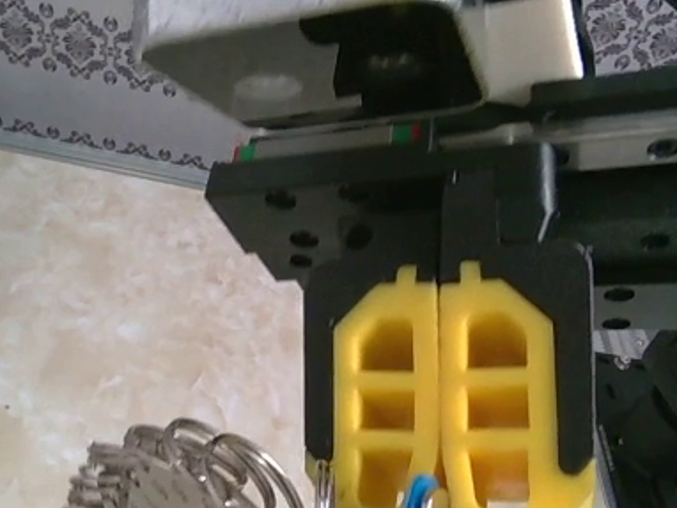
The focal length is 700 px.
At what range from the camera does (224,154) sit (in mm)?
761

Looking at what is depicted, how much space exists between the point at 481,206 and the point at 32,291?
0.49 metres

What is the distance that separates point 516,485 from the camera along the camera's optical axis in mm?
121

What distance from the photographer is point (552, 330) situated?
0.12 meters

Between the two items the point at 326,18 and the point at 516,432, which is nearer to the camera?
the point at 326,18

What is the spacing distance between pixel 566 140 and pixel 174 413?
41.1cm

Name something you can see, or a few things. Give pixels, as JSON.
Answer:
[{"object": "keyring", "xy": [171, 496]}]

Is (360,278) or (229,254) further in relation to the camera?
(229,254)

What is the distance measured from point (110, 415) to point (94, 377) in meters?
0.04

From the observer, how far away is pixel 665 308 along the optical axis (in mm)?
165

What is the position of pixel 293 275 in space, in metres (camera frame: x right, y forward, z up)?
(-0.012, 0.178, -0.006)

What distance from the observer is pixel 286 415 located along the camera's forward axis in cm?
51.2

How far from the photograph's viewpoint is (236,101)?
10.7 centimetres

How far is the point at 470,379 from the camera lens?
0.397 ft

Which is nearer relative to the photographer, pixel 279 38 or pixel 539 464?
pixel 279 38

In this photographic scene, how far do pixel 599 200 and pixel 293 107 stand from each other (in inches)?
2.88

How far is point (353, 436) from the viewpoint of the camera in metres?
0.13

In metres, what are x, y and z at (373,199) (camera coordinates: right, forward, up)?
(0.007, 0.142, 0.011)
